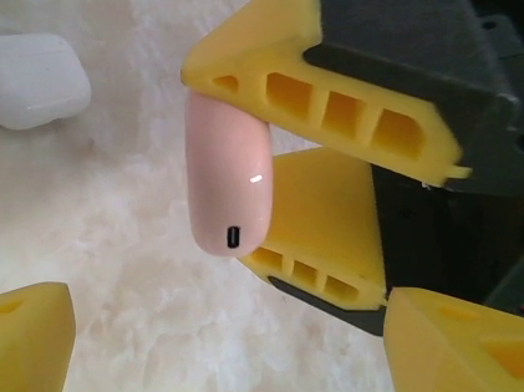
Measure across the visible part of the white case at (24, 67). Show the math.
True size ≈ 4.4 cm
Edge pixels: (15, 35), (41, 124)
Size in pixels = √((41 − 15)² + (124 − 35)²) = 93 px
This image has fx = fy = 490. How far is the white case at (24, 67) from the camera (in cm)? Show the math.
Depth = focal length × true size ÷ size in pixels = 490 × 4.4 ÷ 93 = 23.2 cm
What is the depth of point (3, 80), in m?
0.212
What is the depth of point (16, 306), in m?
0.083
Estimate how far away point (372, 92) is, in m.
0.091
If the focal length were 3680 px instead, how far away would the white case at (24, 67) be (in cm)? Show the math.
Depth = focal length × true size ÷ size in pixels = 3680 × 4.4 ÷ 93 = 174.1 cm
